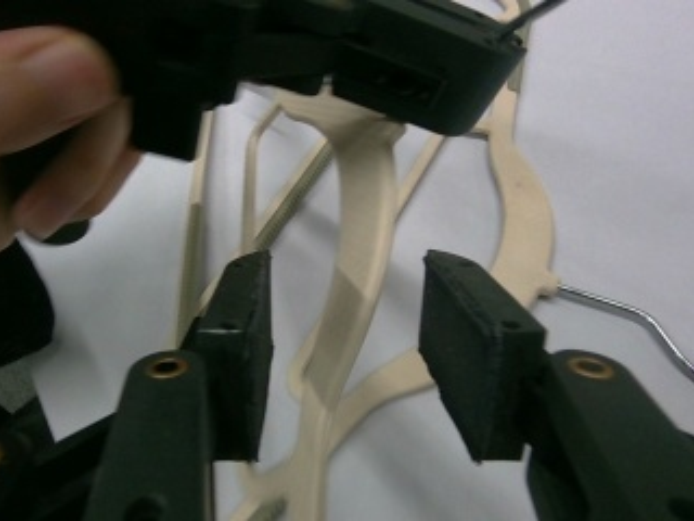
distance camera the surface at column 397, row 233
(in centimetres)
20.6 centimetres.

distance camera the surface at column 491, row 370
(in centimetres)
7.6 centimetres.

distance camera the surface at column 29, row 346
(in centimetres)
20.8 centimetres.

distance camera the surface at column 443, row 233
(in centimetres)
20.0 centimetres.

